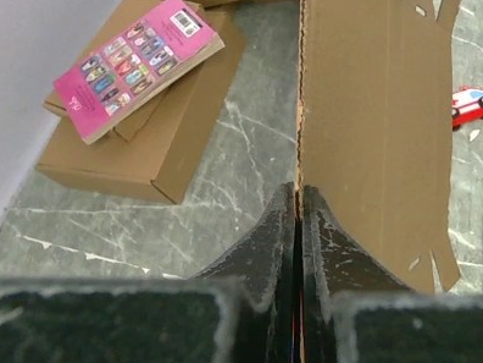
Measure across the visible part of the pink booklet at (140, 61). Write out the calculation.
Physical span ~ 19.6 cm
Edge pixels: (69, 114), (200, 18)
Span in pixels = sqrt((200 - 69)**2 + (114 - 18)**2) = 162 px
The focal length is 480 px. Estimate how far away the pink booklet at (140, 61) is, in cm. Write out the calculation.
Distance from the camera = focal length * physical span / span in pixels = 480 * 19.6 / 162 = 58.1 cm
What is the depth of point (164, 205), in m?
0.590
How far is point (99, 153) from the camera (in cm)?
58.0
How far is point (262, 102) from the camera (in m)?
0.636
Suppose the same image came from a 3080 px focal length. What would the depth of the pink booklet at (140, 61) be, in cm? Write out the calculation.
Distance from the camera = focal length * physical span / span in pixels = 3080 * 19.6 / 162 = 372.6 cm
